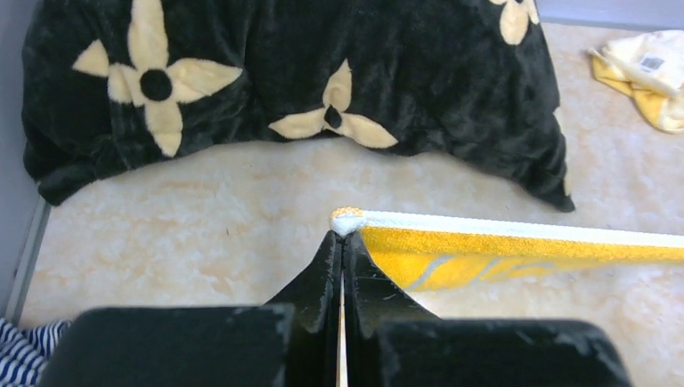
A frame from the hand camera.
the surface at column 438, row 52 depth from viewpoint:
15.6 inches
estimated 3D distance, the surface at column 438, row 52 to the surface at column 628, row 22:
21.6 inches
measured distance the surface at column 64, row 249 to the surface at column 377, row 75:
16.1 inches
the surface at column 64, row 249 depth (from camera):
17.5 inches
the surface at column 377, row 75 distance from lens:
16.0 inches
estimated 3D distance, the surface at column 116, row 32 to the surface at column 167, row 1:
2.3 inches
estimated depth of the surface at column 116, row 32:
14.4 inches
